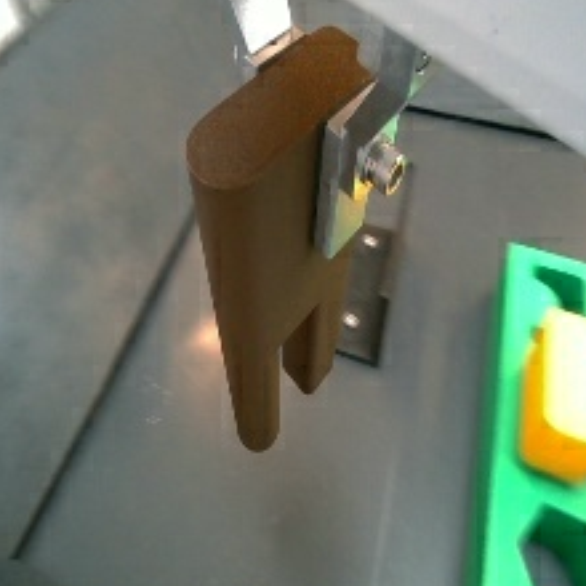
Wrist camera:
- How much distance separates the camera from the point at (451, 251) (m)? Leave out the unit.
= 0.421
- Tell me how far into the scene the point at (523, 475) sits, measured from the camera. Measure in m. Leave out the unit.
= 0.267
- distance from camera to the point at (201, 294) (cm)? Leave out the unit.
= 41.3
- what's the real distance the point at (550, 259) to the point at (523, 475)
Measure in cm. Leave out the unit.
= 14.7
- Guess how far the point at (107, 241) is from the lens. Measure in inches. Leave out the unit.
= 15.3
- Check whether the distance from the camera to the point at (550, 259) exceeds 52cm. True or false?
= false
